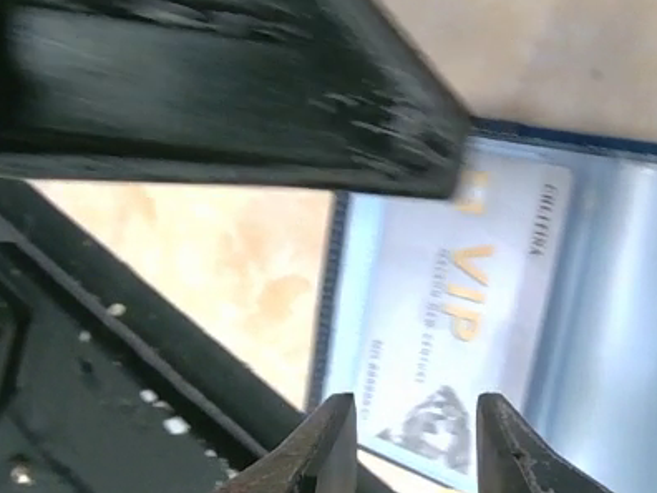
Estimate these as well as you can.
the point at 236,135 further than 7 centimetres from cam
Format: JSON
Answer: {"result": true}
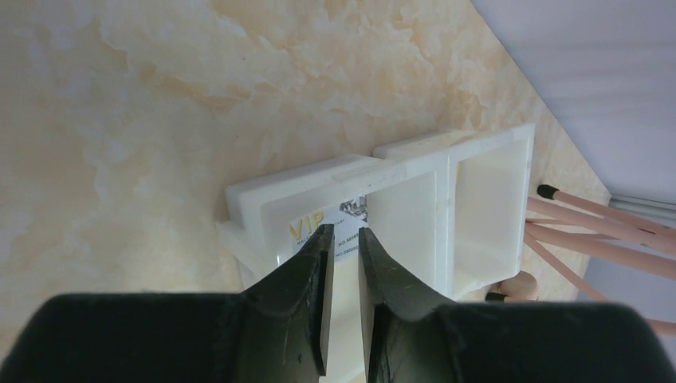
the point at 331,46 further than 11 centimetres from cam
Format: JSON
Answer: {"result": true}
